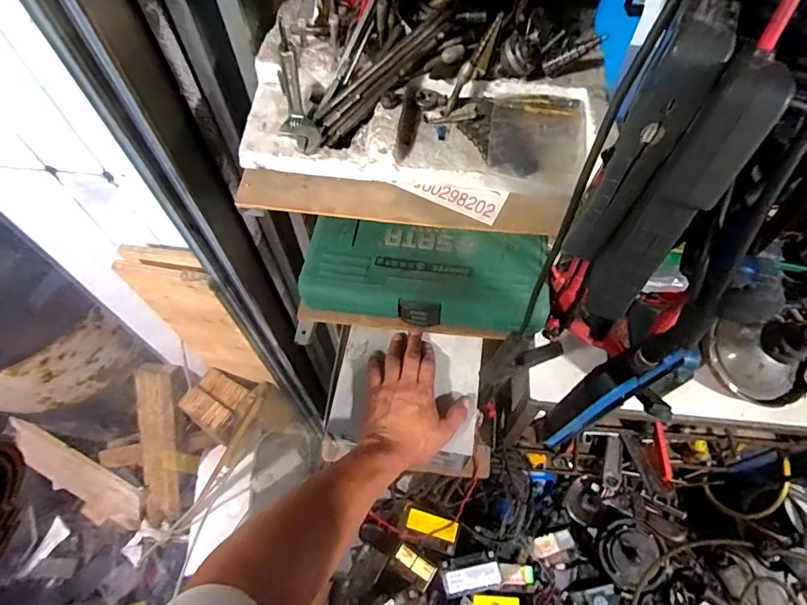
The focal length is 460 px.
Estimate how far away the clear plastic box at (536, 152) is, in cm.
35.2
